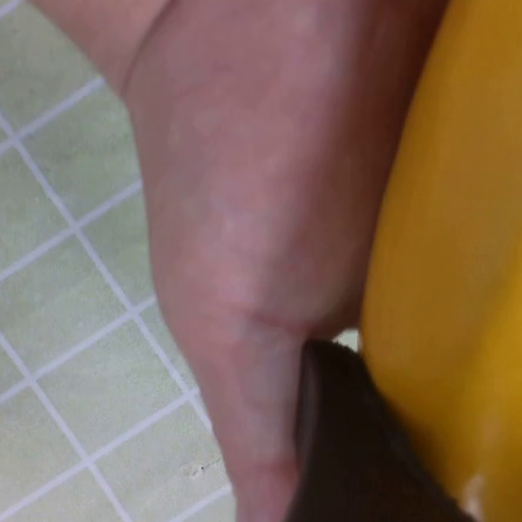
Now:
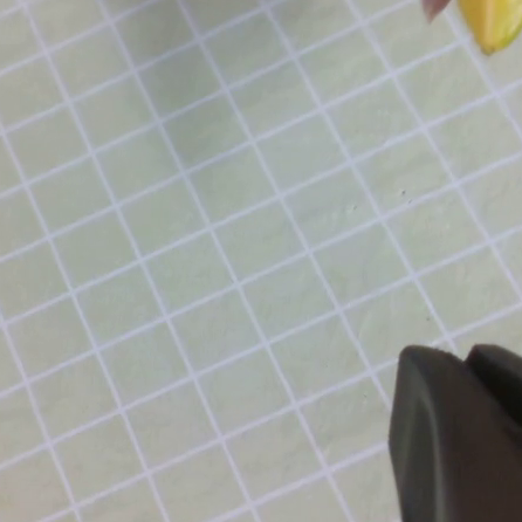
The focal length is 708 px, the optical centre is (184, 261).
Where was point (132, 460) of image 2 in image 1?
out of view
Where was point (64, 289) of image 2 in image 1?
out of view
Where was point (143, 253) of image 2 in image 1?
out of view
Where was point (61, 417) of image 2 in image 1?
out of view
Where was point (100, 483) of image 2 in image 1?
out of view
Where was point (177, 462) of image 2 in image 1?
out of view
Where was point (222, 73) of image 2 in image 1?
out of view
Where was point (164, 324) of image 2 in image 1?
out of view
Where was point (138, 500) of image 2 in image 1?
out of view
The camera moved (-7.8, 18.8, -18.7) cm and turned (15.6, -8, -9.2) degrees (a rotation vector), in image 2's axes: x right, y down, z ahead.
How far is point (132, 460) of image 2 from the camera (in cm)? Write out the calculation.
Same point in image 1: out of view, so can't triangulate
Depth ≈ 42.5 cm
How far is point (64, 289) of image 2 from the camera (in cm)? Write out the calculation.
Same point in image 1: out of view, so can't triangulate
Depth ≈ 45.2 cm
